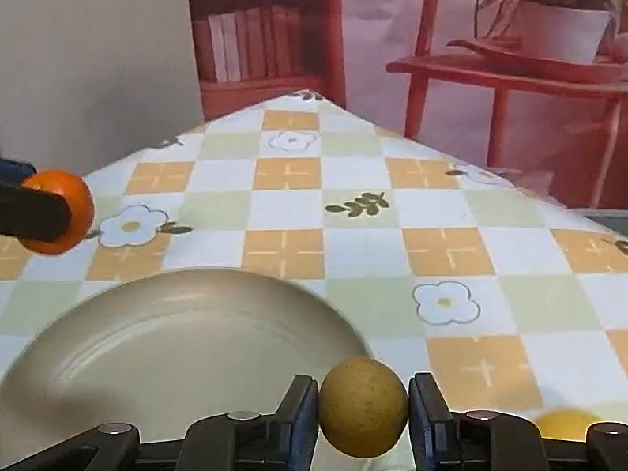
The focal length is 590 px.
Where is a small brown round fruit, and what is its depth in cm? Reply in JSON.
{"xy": [363, 407], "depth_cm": 13.0}
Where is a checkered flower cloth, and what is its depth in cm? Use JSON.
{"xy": [470, 253], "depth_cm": 39.5}
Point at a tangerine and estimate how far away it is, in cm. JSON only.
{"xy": [80, 212], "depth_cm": 21.1}
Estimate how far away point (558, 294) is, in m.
0.361
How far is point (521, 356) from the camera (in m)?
0.317
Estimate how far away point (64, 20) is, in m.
1.025
